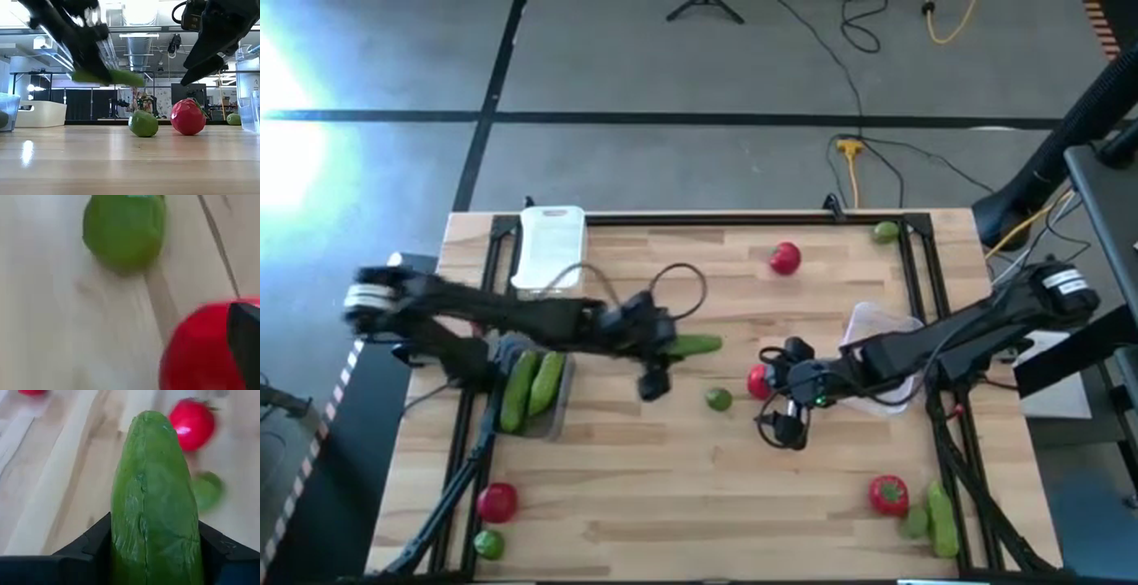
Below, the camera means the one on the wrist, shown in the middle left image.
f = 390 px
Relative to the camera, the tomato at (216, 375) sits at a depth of 14.9 centimetres.
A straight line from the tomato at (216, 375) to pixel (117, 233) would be 7.9 centimetres long.
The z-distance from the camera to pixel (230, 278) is 22.0 centimetres.
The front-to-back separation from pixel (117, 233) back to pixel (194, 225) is 4.1 centimetres.
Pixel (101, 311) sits 21.5 centimetres from the camera.
